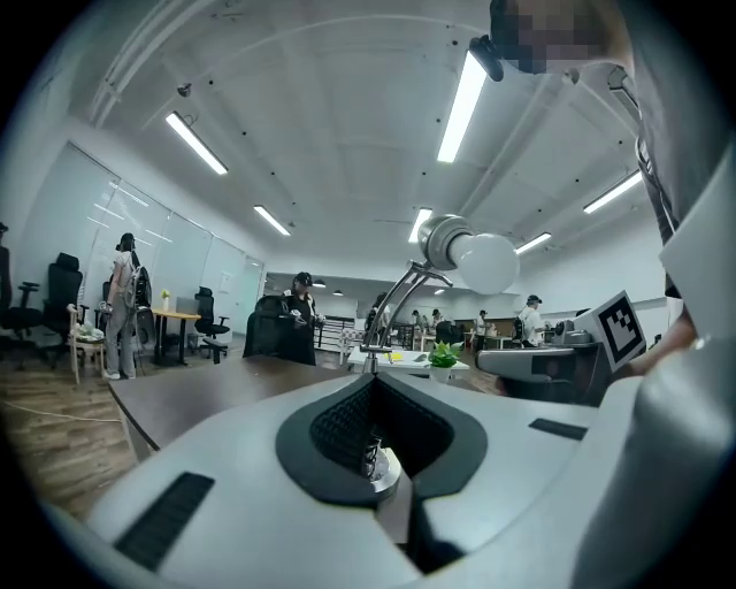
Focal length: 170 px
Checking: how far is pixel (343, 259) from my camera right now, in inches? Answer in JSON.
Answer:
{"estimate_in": 187.0}
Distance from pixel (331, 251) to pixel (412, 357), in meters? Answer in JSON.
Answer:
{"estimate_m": 4.077}
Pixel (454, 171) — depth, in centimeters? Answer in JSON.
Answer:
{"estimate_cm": 242.3}
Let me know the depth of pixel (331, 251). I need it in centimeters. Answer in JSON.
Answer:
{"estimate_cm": 477.0}
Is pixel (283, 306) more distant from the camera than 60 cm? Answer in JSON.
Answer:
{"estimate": true}
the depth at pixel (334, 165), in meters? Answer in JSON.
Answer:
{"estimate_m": 2.674}
